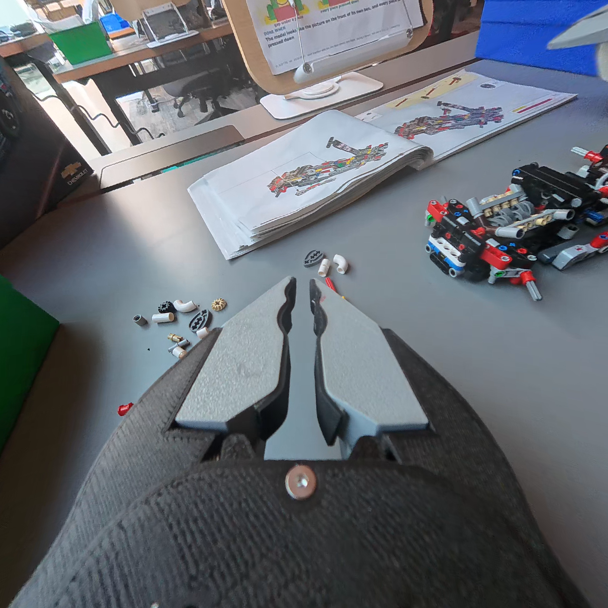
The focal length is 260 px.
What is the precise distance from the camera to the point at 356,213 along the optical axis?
279 millimetres

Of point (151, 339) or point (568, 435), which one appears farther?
point (151, 339)

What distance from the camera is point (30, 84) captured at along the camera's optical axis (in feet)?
4.217

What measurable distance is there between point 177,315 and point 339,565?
228mm

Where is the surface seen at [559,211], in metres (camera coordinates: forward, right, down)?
(0.183, 0.184, -0.067)

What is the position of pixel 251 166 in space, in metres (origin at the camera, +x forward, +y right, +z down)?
(0.359, -0.074, -0.194)

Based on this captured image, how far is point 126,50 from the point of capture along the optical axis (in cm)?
118.3

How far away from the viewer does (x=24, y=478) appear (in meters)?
0.168

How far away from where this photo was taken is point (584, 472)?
12.8 cm

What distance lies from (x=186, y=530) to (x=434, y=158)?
0.390m

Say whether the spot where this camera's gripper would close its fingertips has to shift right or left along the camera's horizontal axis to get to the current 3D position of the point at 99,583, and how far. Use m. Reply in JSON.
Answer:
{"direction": "left", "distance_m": 0.031}

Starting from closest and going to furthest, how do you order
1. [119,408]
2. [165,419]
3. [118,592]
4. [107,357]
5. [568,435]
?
[118,592]
[165,419]
[568,435]
[119,408]
[107,357]

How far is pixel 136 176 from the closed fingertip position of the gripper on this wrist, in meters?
0.442

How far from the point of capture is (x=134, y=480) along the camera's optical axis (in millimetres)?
53

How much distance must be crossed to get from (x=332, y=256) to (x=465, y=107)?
354 millimetres

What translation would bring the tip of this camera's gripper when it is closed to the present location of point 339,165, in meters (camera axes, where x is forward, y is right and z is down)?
(0.163, 0.044, -0.156)

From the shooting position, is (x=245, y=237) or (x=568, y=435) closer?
(x=568, y=435)

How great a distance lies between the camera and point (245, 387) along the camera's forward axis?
7.3cm

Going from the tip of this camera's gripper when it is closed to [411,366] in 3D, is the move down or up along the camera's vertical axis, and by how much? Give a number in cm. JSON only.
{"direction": "down", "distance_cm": 3.5}

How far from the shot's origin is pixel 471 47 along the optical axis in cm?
56.2

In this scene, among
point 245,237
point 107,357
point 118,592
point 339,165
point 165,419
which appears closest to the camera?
point 118,592

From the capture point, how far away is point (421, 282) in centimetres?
21.2

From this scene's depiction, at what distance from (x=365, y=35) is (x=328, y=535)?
58.5 centimetres

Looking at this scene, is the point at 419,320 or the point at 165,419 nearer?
the point at 165,419

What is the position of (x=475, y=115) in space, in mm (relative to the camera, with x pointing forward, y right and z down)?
(361, 243, -267)

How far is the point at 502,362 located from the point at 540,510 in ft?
0.251

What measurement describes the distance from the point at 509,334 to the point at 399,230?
132 millimetres
